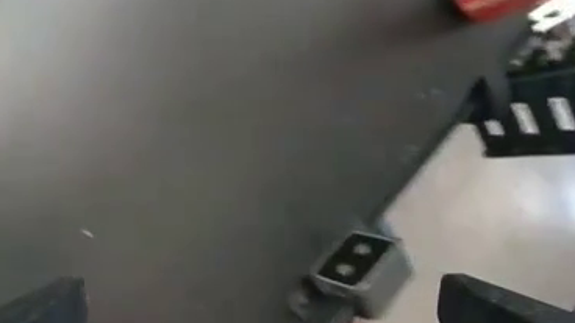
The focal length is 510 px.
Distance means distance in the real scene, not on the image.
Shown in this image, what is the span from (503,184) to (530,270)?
0.382 m

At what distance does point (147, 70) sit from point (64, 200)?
83mm

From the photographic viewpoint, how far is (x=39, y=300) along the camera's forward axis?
0.269 feet

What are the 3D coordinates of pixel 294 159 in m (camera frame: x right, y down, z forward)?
(0.003, 0.000, 0.329)

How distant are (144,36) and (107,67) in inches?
1.11

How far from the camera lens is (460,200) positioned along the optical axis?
180.9cm

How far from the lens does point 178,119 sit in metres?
0.281

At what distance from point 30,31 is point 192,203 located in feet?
0.400

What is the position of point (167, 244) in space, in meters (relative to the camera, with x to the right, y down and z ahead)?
(-0.067, 0.046, 0.273)

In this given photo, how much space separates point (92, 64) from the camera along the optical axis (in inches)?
9.97

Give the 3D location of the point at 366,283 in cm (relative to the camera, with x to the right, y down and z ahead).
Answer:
(4.5, 7.1, 29.7)

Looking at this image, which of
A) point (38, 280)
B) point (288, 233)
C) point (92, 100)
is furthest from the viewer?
point (288, 233)

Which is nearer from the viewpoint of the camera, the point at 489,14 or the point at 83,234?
the point at 83,234

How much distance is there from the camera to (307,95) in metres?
0.338

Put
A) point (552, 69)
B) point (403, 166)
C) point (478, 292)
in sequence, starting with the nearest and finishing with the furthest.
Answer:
point (478, 292), point (403, 166), point (552, 69)

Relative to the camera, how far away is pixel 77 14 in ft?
0.819

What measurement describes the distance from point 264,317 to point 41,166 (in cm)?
16.2

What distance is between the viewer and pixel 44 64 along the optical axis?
0.238m

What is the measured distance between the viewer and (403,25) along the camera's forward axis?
39.6cm

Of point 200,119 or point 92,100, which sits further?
point 200,119

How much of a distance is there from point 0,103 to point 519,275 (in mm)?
2107

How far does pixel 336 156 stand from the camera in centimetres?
35.1

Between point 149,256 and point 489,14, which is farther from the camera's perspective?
point 489,14
